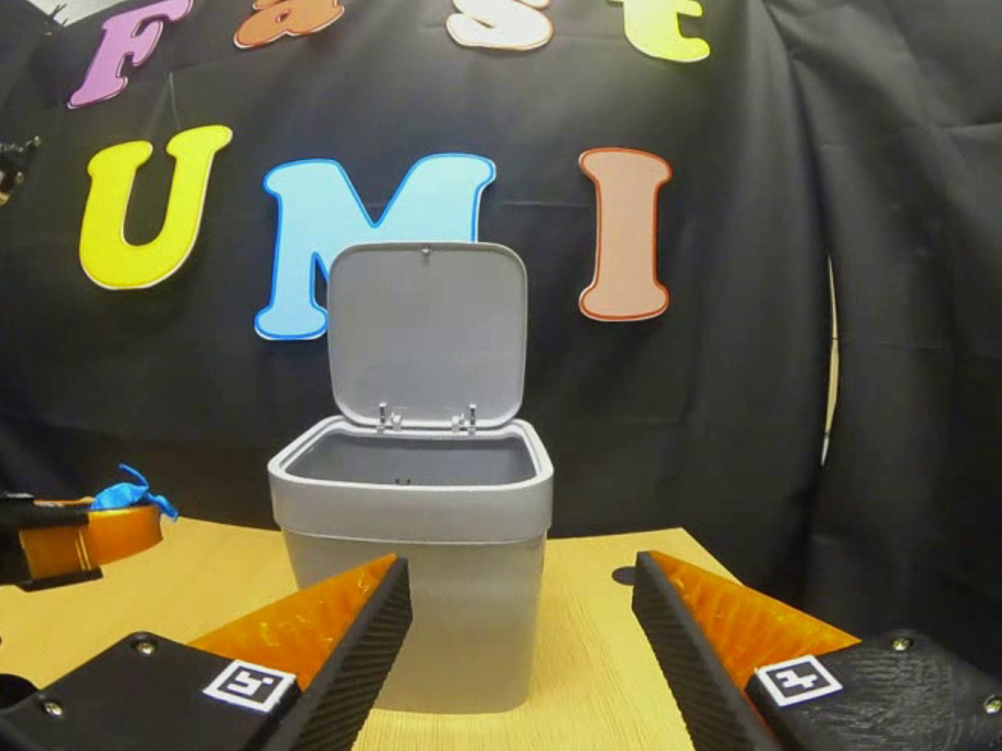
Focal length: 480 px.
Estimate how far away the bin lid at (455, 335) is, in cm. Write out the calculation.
Physical span ≈ 19.1 cm
Edges: (328, 335), (524, 335)
Span in the image = 524 - 328 = 196 px
Depth = focal length × physical span / span in the image = 480 × 19.1 / 196 = 46.8 cm
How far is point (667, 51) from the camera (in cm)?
68.7
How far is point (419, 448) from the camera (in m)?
0.477
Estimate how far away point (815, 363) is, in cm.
68.5
